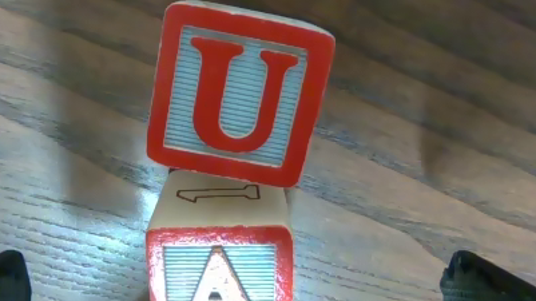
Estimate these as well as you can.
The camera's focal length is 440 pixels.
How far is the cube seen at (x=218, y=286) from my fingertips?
0.6 cm
